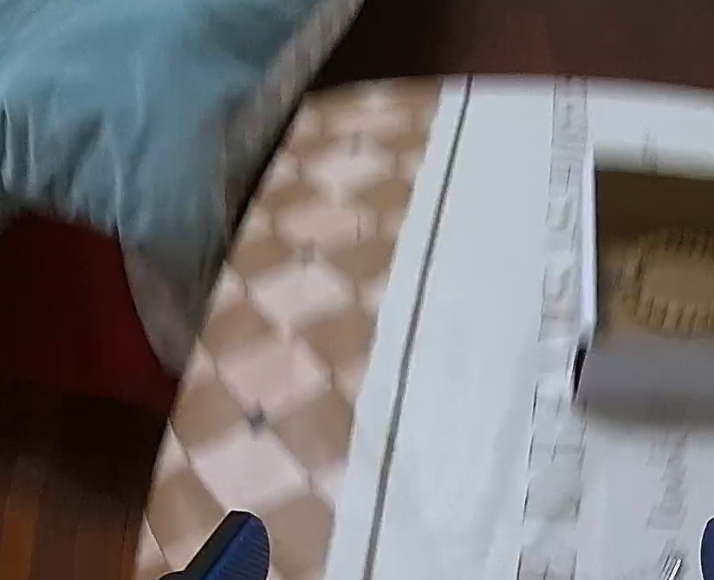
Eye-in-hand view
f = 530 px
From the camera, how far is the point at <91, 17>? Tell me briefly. 16 in or so.
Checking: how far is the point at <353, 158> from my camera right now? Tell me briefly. 17 in or so.
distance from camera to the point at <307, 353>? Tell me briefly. Depth: 13 in.
